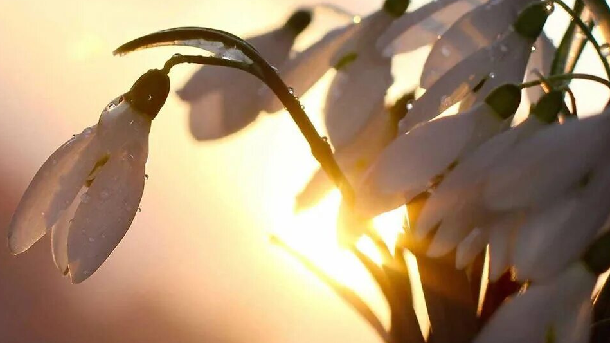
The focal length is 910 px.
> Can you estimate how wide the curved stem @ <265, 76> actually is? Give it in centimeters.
0.2 cm
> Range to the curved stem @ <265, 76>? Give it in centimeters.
11.7 cm
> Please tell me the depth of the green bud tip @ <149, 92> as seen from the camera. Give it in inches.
4.7 in
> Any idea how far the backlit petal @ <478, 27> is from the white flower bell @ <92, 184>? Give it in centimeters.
5.6 cm
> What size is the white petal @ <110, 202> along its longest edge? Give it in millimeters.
23 mm
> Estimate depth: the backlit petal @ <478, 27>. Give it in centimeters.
12.6 cm
